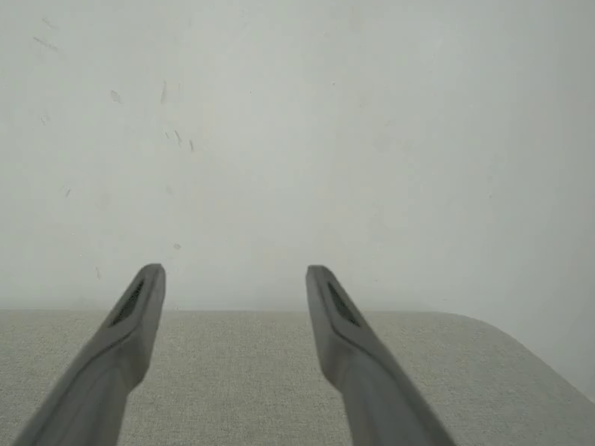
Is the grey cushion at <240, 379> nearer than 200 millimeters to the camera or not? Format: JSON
{"result": false}
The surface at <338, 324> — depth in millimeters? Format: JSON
{"result_mm": 85}
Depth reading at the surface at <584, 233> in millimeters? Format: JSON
{"result_mm": 626}
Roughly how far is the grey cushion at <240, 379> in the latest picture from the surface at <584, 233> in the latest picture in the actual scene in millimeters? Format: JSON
{"result_mm": 583}
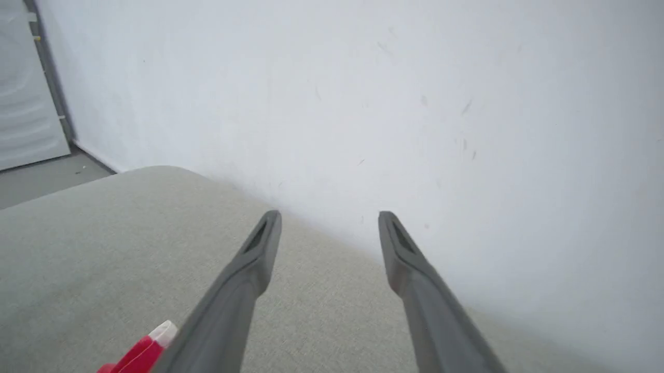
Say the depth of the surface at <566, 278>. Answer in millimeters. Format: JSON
{"result_mm": 385}
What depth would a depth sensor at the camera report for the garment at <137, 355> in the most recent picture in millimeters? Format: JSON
{"result_mm": 204}
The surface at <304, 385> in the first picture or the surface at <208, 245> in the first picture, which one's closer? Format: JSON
{"result": "surface at <304, 385> in the first picture"}
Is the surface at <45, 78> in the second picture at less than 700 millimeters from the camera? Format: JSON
{"result": false}
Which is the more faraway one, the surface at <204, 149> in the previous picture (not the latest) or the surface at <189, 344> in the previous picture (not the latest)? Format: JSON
{"result": "surface at <204, 149> in the previous picture (not the latest)"}
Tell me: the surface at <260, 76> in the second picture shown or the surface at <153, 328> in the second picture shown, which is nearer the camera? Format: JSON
{"result": "surface at <153, 328> in the second picture shown"}
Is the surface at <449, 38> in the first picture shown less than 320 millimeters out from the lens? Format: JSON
{"result": false}
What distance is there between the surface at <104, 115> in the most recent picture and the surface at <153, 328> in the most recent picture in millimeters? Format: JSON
{"result_mm": 1074}
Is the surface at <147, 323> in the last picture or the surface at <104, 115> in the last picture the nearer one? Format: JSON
{"result": "surface at <147, 323> in the last picture"}
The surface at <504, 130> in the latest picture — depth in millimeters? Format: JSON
{"result_mm": 358}
